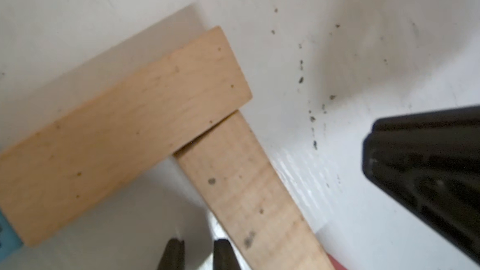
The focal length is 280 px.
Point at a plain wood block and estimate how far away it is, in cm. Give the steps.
Pixel: (52, 175)
Opposite edges: (1, 208), (236, 61)
Span in pixels = sqrt((236 - 1)**2 + (208 - 61)**2) = 277 px
Real span ~ 7.3 cm
Depth = focal length * real span / span in pixels = 280 * 7.3 / 277 = 7.4 cm
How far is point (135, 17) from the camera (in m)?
0.083
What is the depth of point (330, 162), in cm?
10.7
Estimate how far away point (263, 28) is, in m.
0.096
